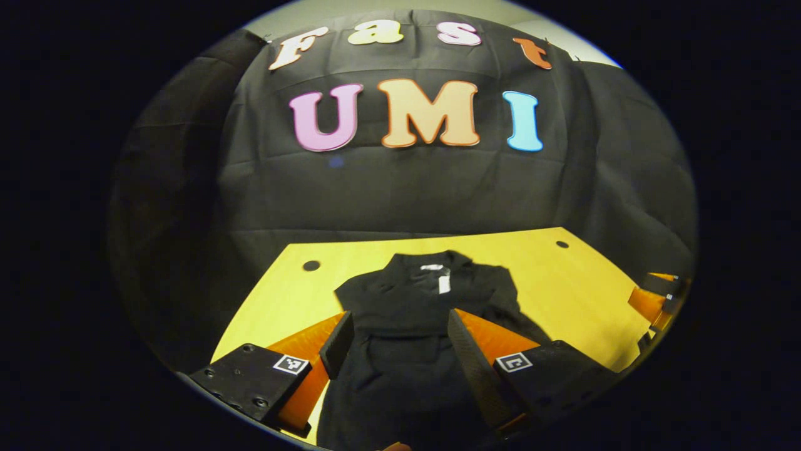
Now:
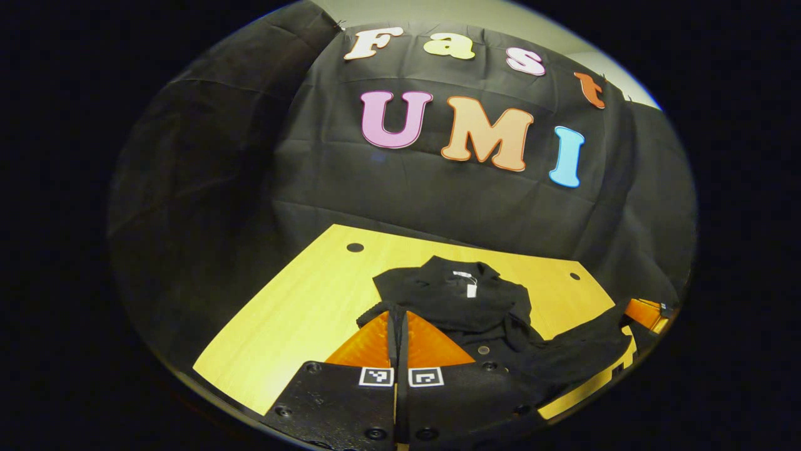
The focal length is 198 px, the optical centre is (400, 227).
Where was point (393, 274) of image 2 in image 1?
[355, 283]
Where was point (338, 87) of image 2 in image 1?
[268, 99]
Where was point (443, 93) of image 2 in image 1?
[374, 79]
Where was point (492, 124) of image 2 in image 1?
[432, 101]
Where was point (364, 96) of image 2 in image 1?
[293, 102]
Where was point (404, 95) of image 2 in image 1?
[333, 91]
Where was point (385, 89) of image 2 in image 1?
[313, 90]
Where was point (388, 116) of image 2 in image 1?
[321, 116]
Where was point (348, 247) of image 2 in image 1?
[304, 266]
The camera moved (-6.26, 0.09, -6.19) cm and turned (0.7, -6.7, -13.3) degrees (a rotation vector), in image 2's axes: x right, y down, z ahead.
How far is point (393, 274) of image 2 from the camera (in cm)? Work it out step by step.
Match in image 1: (355, 283)
Lens distortion: too large to triangulate
Depth ≈ 44.6 cm
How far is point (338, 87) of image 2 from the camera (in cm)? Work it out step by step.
Match in image 1: (268, 99)
Lens distortion: too large to triangulate
Depth ≈ 63.3 cm
